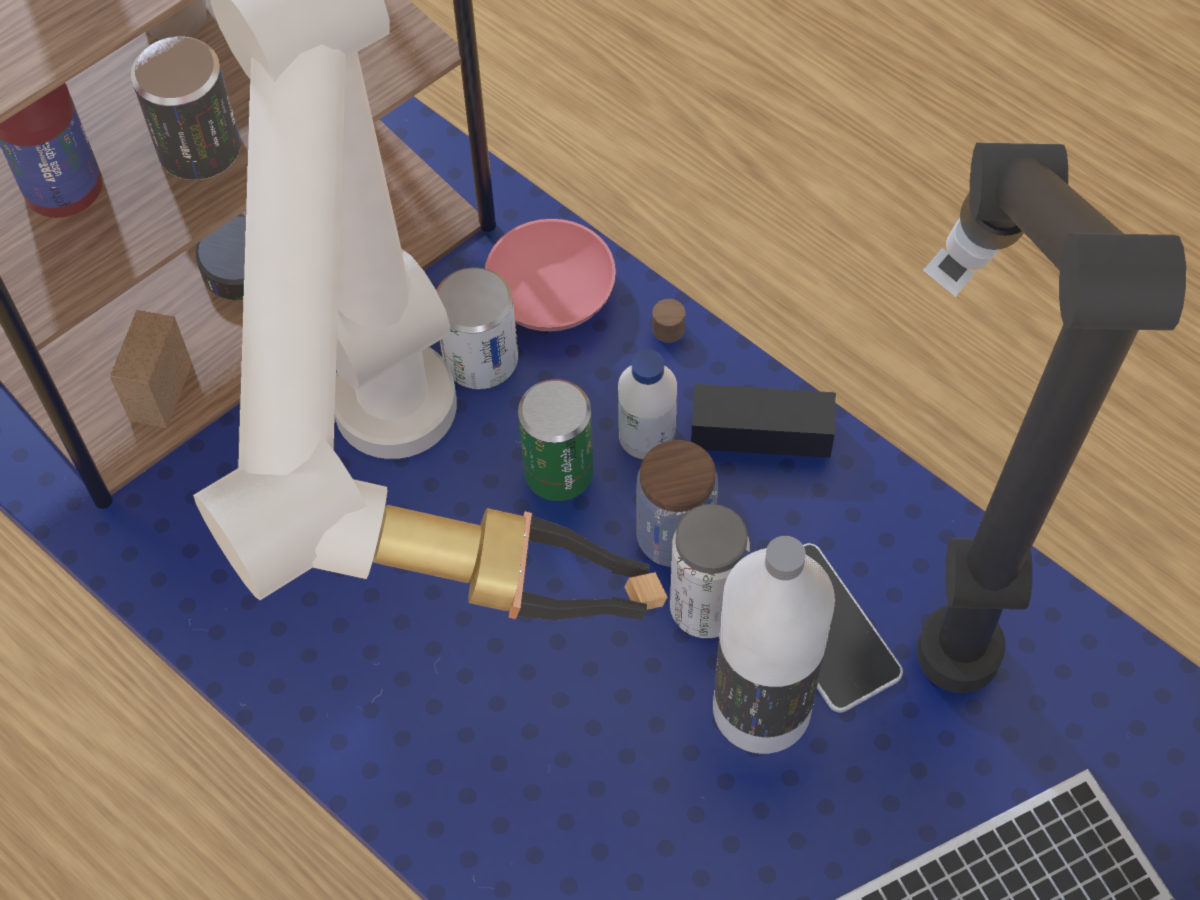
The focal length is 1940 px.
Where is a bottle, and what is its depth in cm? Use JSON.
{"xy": [646, 404], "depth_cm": 177.5}
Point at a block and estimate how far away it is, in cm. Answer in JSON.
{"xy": [763, 420], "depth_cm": 182.5}
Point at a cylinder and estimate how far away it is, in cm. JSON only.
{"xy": [668, 320], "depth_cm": 189.8}
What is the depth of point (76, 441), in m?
1.73
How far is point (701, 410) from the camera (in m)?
1.83
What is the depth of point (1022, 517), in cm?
144.0
